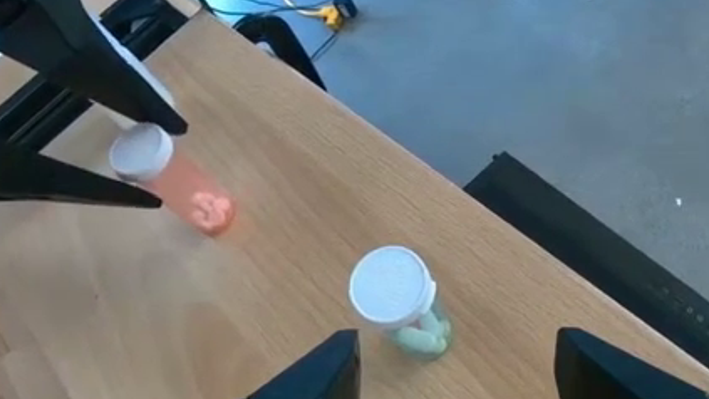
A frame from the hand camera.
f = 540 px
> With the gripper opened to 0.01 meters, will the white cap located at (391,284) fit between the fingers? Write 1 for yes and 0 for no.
0
